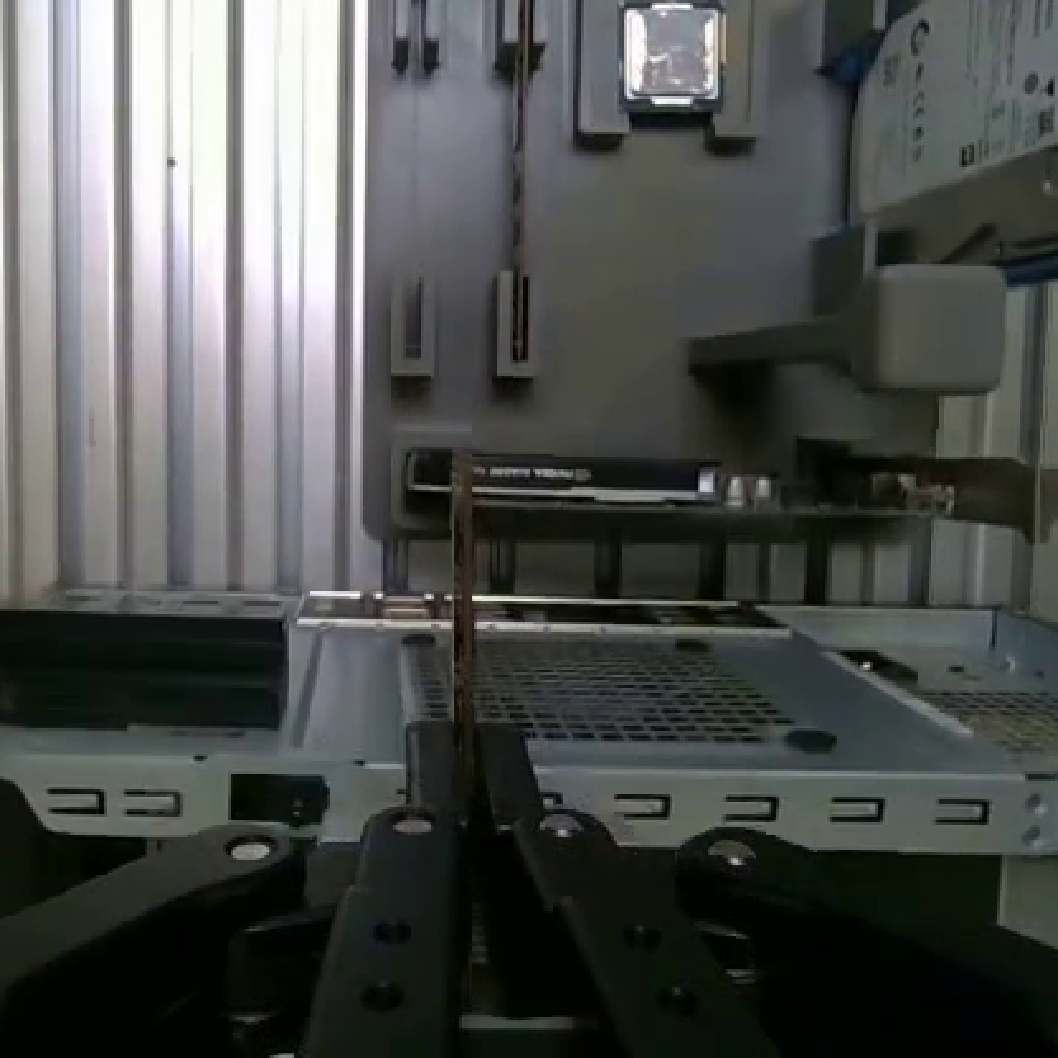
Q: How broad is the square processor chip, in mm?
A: Just about 33 millimetres.
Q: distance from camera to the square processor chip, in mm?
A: Looks like 336 millimetres.
